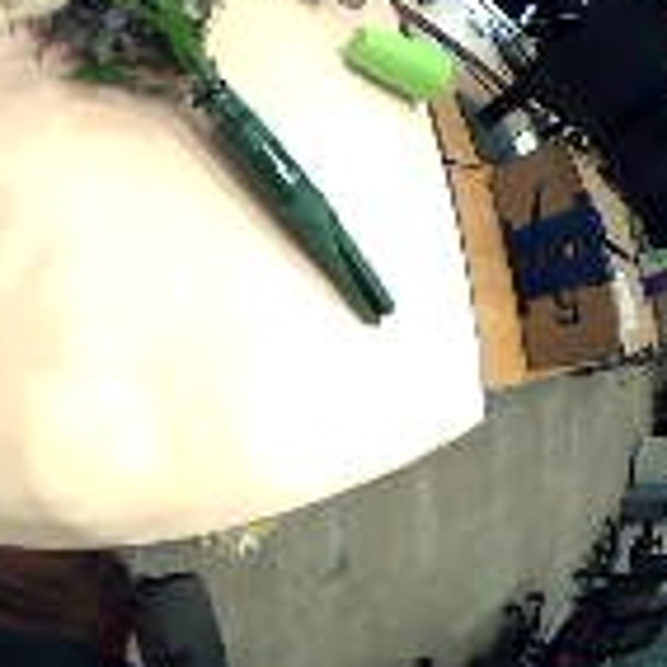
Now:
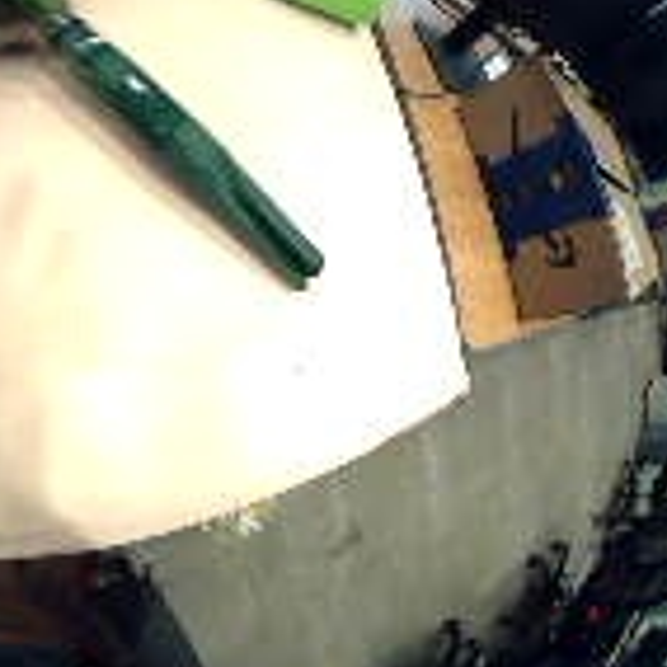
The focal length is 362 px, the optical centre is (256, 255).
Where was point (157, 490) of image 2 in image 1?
[256, 478]
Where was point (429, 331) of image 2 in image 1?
[457, 369]
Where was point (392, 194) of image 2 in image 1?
[438, 252]
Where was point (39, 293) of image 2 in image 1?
[181, 308]
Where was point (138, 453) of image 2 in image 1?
[246, 445]
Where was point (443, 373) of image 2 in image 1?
[460, 410]
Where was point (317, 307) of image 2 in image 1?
[378, 342]
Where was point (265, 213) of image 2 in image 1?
[355, 262]
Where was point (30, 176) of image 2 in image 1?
[174, 209]
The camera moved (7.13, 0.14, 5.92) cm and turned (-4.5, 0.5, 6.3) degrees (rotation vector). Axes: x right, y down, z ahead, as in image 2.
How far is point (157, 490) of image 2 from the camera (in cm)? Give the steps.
Match in image 1: (256, 478)
Lens distortion: too large to triangulate
Estimated depth ≈ 18.3 cm
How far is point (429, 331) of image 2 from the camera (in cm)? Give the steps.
Match in image 1: (457, 369)
Lens distortion: too large to triangulate
Estimated depth ≈ 29.4 cm
